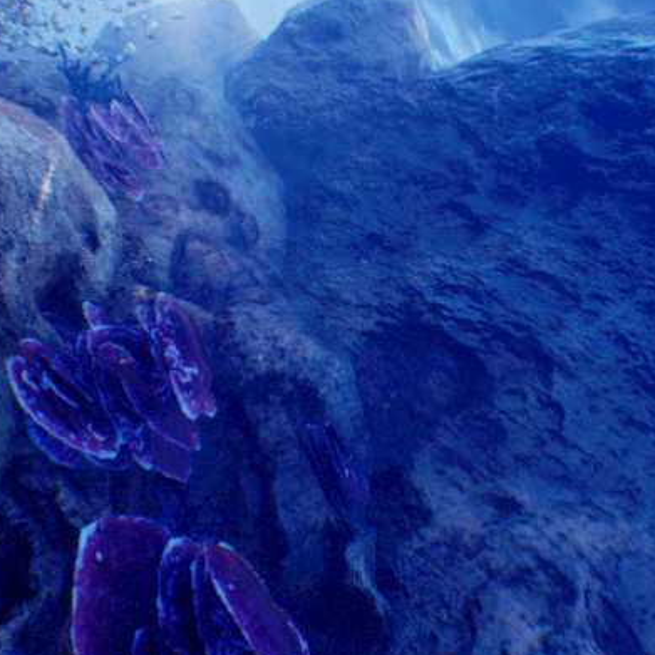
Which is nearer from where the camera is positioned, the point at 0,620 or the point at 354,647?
the point at 0,620

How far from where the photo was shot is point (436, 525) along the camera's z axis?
4571mm

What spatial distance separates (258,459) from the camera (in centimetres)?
511

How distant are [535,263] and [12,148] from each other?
4.83 meters

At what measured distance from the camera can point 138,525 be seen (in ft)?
11.9

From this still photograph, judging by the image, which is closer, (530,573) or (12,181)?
(12,181)

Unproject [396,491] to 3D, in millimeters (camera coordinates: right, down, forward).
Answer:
(630, 1407, 4946)

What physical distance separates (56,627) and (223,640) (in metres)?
1.04

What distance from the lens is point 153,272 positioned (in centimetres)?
563

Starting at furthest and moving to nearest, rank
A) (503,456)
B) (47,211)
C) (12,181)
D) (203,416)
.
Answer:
(203,416), (503,456), (47,211), (12,181)

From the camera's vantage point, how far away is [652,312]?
524 centimetres

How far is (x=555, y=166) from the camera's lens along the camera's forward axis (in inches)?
240

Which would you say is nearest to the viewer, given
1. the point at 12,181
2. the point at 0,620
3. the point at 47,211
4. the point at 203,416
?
the point at 0,620

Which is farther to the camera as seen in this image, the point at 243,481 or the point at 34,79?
the point at 34,79

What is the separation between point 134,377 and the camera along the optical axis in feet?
12.7

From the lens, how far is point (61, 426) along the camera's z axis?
141 inches

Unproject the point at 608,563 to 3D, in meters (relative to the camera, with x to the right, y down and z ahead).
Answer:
(2.24, 1.83, 4.35)

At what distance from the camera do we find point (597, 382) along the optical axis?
200 inches

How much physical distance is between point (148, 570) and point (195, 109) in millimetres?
6017

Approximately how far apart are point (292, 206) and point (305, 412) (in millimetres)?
3535

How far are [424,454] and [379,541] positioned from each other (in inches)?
34.9

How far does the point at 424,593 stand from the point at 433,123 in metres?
5.35

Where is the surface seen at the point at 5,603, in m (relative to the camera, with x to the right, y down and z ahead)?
(-1.62, 1.38, 3.16)
